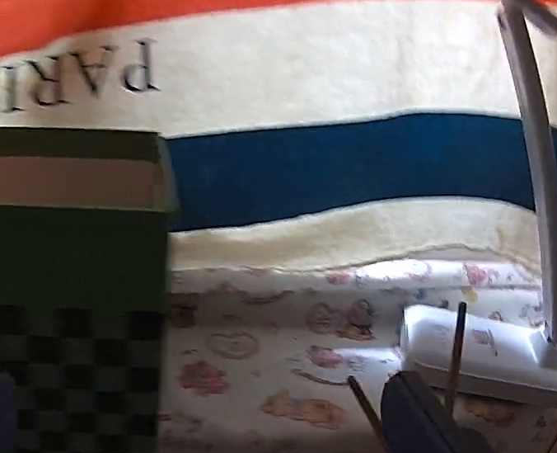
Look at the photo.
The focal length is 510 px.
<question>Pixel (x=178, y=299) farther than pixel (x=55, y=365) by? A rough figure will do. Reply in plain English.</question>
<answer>16 centimeters more distance.</answer>
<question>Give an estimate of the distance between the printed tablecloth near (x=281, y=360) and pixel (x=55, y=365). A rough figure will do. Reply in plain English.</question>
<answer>roughly 17 centimeters</answer>
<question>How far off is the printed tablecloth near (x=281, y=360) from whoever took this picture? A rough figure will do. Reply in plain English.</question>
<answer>32 centimeters, roughly.</answer>
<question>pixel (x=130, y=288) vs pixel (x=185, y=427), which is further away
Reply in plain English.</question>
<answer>Pixel (x=185, y=427) is the more distant one.</answer>
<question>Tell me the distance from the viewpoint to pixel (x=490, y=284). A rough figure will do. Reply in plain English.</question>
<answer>It's 41 centimeters away.</answer>
